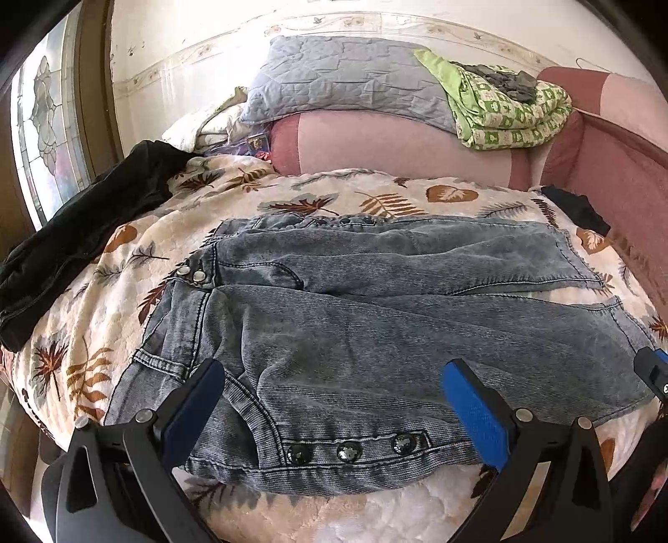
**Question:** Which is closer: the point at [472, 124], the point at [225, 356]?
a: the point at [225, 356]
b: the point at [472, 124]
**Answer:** a

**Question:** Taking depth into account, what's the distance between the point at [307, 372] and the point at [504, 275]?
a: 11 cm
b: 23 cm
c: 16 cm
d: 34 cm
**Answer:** b

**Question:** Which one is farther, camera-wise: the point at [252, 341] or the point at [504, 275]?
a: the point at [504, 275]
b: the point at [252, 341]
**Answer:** a

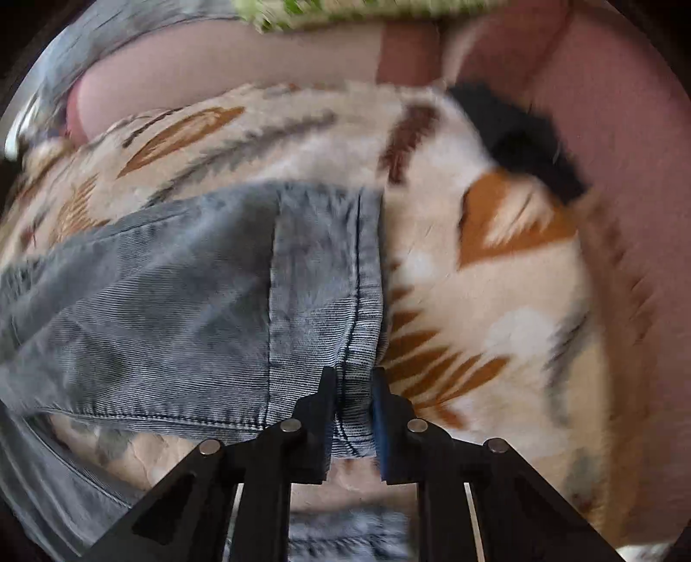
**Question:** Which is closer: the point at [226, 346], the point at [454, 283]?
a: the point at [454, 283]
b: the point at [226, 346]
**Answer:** b

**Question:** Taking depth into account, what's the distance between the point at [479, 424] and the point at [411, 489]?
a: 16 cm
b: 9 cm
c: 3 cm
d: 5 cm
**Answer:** d

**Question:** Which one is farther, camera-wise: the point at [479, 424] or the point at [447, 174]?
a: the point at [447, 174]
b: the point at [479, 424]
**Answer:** a

